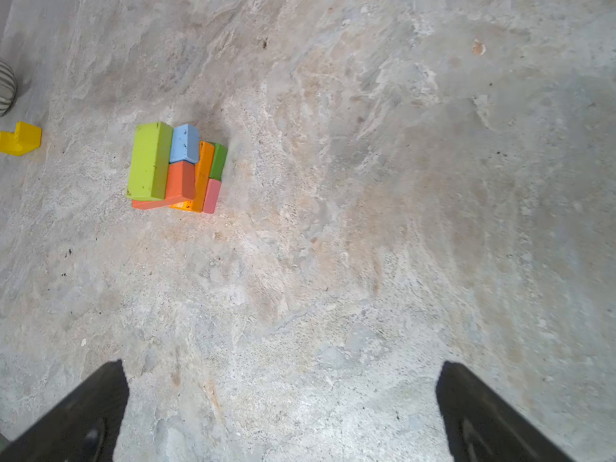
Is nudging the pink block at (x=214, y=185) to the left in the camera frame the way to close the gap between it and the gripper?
no
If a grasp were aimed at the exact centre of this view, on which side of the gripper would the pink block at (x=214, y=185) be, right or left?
left
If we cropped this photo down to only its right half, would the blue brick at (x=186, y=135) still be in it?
no
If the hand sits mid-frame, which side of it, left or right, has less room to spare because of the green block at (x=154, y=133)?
left
